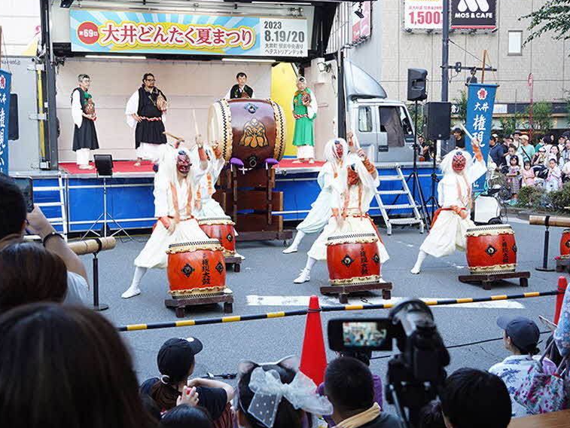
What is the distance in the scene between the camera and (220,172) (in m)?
11.0

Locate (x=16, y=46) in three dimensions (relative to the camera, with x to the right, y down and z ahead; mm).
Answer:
(-15586, -9741, 39886)

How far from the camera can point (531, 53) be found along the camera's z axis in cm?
2940

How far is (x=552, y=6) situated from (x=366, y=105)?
13.4ft

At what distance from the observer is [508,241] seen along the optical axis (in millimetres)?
8265

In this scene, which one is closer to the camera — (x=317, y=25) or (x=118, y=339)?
(x=118, y=339)

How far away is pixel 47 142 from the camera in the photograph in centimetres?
1230

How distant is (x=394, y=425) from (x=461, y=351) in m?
3.04

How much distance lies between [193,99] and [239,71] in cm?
127

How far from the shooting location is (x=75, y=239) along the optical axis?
1186 centimetres

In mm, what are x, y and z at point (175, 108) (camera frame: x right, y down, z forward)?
(-2532, -2418, 15860)

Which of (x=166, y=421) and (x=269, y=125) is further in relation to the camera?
(x=269, y=125)

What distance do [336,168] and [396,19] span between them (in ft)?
73.7

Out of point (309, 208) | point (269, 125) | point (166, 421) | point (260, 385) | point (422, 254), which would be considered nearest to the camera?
point (260, 385)

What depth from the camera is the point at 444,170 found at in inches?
358

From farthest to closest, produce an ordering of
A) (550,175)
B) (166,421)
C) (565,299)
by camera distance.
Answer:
(550,175)
(565,299)
(166,421)

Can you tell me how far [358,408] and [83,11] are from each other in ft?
36.8

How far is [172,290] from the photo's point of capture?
7.18 m

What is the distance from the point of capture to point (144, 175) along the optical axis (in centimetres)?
1192

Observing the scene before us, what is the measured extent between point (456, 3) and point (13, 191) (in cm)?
2873

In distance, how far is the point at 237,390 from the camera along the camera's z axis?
7.78ft

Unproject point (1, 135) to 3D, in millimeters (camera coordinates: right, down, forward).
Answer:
(-3792, -1054, 9179)

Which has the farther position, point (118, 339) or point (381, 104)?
point (381, 104)
